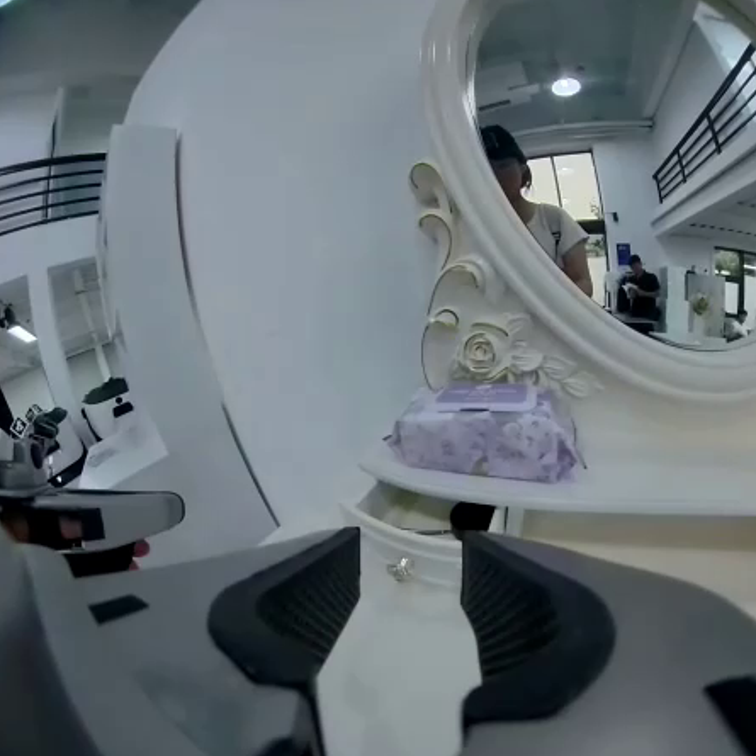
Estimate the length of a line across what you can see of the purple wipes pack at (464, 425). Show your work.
Real size ≈ 15.0 cm
Edge pixels: (398, 418), (572, 438)
Apparent size = √((572 - 398)² + (438 - 418)²) = 175 px
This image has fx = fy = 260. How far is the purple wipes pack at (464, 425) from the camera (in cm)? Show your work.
Depth = focal length × real size / apparent size = 260 × 15.0 / 175 = 22.3 cm
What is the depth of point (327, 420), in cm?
53.9
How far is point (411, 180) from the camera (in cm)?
23.8
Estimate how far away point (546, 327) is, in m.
0.245
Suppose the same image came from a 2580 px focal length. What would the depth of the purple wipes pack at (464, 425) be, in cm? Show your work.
Depth = focal length × real size / apparent size = 2580 × 15.0 / 175 = 221.1 cm
